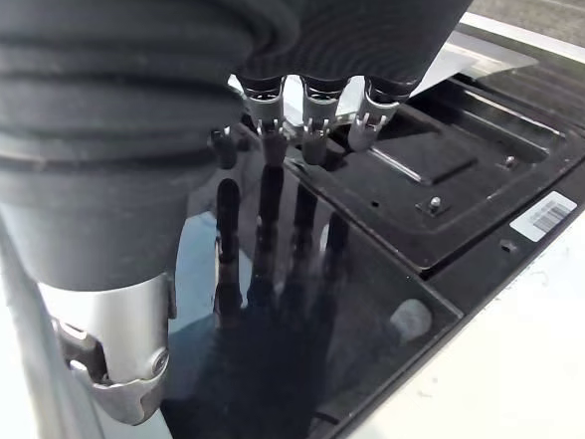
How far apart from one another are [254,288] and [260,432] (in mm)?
46

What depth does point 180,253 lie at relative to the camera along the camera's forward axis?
12.4cm

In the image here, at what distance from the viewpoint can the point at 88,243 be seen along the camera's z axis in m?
0.047

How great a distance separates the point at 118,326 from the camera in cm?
5.7

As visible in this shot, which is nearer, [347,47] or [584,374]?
[347,47]

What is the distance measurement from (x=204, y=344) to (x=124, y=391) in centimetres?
3.4

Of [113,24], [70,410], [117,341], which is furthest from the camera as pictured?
[70,410]

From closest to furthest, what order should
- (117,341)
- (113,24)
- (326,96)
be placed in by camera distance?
1. (113,24)
2. (117,341)
3. (326,96)

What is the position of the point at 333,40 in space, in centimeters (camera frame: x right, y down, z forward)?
(0.9, -3.7, 6.5)

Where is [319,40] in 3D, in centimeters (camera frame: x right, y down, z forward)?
(0.6, -3.7, 6.4)

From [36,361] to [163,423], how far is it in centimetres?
5.1

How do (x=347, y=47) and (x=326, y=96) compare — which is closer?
(x=347, y=47)

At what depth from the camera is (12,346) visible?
3.91 inches

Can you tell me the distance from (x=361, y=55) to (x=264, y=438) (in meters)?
0.101

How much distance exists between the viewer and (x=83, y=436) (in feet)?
0.276

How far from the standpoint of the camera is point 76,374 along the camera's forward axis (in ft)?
0.205

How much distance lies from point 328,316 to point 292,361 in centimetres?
2.0

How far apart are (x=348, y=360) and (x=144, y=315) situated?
0.215 ft

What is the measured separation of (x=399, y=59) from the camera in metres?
0.073

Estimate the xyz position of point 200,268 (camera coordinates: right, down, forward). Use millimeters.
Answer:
(-37, 20, 119)

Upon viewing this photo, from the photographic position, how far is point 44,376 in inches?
3.63

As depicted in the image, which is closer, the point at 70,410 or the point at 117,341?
the point at 117,341

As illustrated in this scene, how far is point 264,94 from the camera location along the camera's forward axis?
123mm
